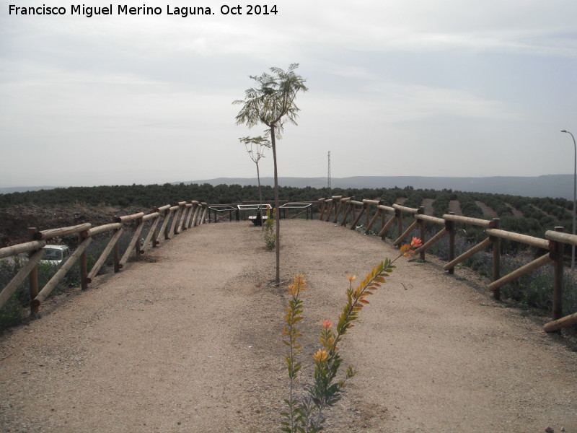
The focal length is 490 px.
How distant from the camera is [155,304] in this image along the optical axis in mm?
6418

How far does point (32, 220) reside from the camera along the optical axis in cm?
1906

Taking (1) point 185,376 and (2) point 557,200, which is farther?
(2) point 557,200

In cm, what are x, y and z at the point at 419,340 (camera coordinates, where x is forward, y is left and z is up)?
(500, -135, -128)

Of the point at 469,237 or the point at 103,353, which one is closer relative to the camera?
the point at 103,353

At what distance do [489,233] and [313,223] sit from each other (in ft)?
39.0

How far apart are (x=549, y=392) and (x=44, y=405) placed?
3.80 m

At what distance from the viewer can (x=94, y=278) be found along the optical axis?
8.00m

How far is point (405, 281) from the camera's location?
25.5ft

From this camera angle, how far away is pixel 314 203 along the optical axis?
77.5ft

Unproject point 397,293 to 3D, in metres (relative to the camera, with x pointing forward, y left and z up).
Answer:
(7.04, -1.57, -1.11)

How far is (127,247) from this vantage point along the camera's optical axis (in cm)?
981

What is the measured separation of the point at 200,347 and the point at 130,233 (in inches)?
350

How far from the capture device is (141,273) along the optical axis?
332 inches

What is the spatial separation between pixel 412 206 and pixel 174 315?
32.4 m

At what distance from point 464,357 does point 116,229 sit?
623cm

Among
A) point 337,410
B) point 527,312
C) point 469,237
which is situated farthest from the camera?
point 469,237

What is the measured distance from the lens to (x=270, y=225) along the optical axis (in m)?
12.1

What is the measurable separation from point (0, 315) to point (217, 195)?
117 ft

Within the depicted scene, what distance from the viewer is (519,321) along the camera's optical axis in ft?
18.3

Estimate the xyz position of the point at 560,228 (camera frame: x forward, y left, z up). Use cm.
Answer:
(570, -318, -14)

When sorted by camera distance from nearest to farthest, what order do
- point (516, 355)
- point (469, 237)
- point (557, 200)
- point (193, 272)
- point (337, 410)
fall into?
point (337, 410), point (516, 355), point (193, 272), point (469, 237), point (557, 200)

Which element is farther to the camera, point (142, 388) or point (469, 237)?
point (469, 237)
